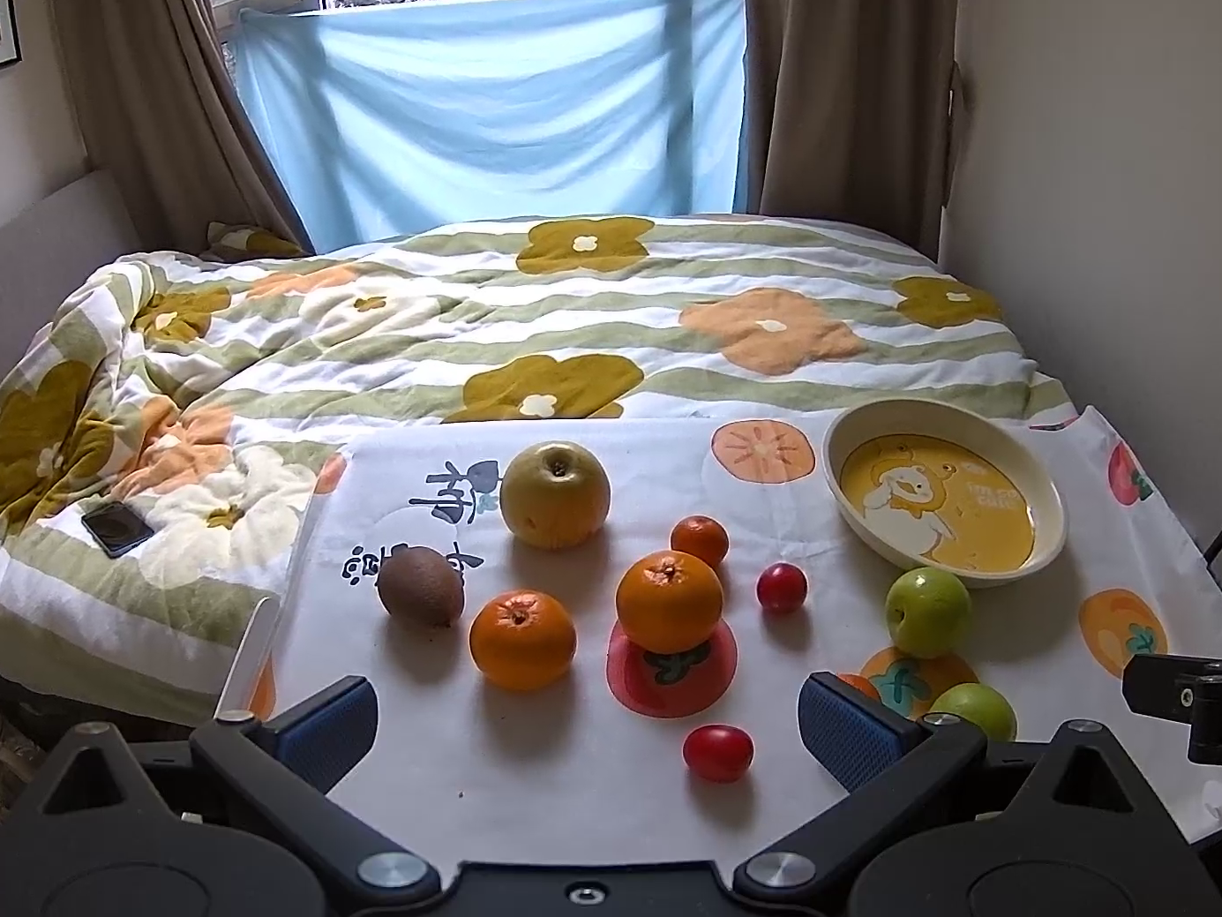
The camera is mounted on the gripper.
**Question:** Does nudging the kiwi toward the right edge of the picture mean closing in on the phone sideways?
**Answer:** no

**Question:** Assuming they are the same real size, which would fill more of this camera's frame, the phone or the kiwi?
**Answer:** the kiwi

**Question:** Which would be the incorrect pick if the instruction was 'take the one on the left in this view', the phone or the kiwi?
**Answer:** the kiwi

